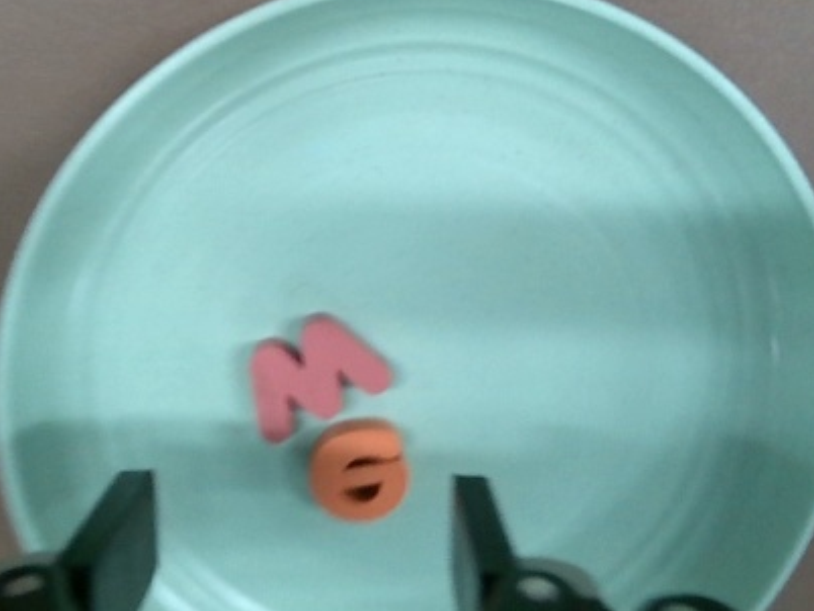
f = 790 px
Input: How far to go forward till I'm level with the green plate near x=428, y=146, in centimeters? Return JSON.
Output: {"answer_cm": 3.4}
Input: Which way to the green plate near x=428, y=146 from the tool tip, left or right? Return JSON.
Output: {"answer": "right"}
